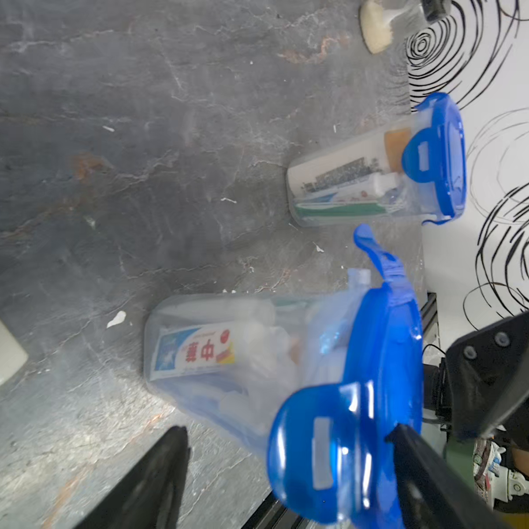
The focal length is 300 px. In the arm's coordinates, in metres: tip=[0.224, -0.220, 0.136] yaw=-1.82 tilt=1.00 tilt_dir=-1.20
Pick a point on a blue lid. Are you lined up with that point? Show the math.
Blue lid: pixel (333, 474)
Going straight down, the gripper lands at: (118, 367)
Offset right in the picture ~ 0.004 m
Offset up in the picture ~ -0.009 m
Picture right, in the arm's axes = (cos(yaw), sin(yaw)) = (cos(-1.82), sin(-1.82)) = (-0.247, -0.969)
Picture up, in the arm's axes = (-sin(yaw), cos(yaw)) = (0.969, -0.247)
Move = offset right * picture right + offset up * picture up = 0.004 * (-0.247, -0.969) + (-0.009) * (0.969, -0.247) = (-0.010, -0.002) m
New position = tip + move = (0.224, -0.220) + (-0.010, -0.002) = (0.214, -0.222) m
Distance to move = sqrt((-0.010)**2 + (-0.002)**2) = 0.010 m
Lined up (within 0.02 m)? 0.010 < 0.02, so yes
